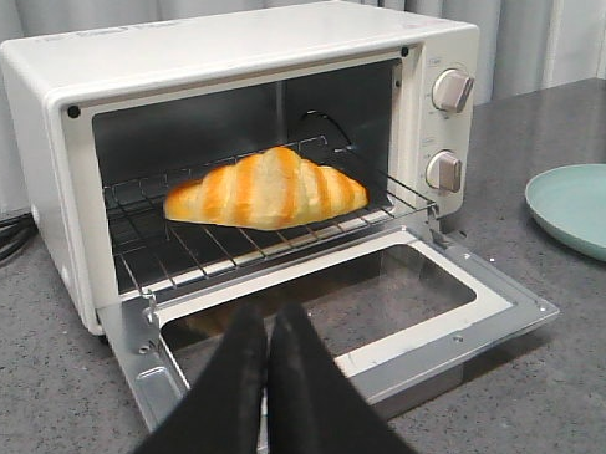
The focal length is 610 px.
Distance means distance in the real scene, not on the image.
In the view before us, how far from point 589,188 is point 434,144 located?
0.768 ft

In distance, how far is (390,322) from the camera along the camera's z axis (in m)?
0.489

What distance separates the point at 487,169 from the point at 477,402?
1.269ft

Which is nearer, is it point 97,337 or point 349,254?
point 97,337

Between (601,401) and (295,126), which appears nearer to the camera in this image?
(601,401)

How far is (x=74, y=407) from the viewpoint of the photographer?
0.414 m

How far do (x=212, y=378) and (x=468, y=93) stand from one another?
477mm

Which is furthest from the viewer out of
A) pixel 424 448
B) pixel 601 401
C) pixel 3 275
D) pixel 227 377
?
pixel 3 275

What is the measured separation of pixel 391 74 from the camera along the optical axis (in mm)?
517

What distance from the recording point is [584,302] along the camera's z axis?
0.514 metres

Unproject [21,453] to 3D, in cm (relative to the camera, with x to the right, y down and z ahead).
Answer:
(-17.2, 13.8, 38.2)

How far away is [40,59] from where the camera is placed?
438 mm

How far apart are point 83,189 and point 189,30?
0.653ft

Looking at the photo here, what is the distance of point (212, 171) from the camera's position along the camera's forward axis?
0.467m

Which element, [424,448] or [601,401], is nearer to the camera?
[424,448]

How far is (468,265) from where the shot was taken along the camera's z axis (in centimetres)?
49.7

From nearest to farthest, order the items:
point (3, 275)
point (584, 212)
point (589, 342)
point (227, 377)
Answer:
point (227, 377) → point (589, 342) → point (3, 275) → point (584, 212)

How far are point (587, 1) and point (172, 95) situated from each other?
0.863 meters

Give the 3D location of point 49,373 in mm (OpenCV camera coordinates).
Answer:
(-181, 104, 442)

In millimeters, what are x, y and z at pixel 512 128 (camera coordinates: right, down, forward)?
(289, -137, 863)

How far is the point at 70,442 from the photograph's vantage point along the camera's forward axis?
1.279ft

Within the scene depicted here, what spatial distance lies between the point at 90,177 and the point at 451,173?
31.1 centimetres

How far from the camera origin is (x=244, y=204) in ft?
1.465
